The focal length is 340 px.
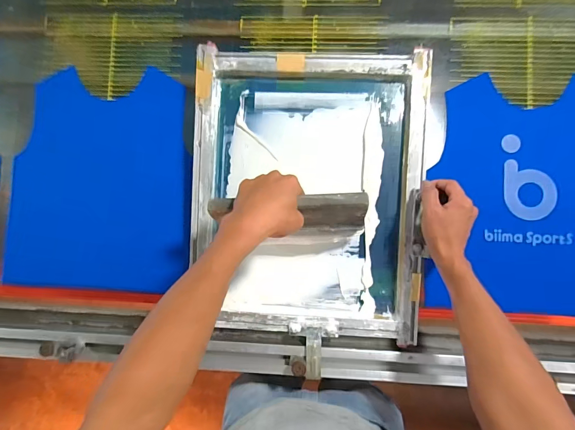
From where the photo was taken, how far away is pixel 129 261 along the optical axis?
28.09 inches

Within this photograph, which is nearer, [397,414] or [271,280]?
[271,280]

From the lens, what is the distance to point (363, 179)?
597 millimetres

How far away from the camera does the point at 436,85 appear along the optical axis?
626mm

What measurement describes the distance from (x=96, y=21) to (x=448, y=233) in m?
0.749

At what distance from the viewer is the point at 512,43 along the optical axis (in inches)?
24.06

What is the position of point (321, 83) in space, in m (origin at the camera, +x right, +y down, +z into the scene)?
(0.060, -0.233, 0.599)

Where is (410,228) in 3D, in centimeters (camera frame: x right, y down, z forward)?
(20.7, 2.2, 57.4)

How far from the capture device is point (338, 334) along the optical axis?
1.939 ft

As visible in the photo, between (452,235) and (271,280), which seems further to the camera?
(271,280)

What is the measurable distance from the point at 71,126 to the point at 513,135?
0.827 meters

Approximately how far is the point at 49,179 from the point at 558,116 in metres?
0.947

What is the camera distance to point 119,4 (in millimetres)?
665

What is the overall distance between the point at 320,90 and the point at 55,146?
521 millimetres

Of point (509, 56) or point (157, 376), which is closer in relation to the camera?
point (157, 376)

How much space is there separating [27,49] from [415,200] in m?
0.788

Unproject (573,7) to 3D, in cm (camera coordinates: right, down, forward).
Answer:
(50.9, -37.0, 60.6)

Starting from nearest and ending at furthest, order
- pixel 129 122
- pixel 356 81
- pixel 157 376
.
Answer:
pixel 157 376 → pixel 356 81 → pixel 129 122

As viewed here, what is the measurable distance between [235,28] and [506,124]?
52.9cm

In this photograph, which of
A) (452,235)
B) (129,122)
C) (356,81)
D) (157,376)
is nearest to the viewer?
(157,376)

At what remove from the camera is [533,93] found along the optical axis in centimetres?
60.5

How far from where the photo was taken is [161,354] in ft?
1.115

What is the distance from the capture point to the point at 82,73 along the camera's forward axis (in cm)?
66.2
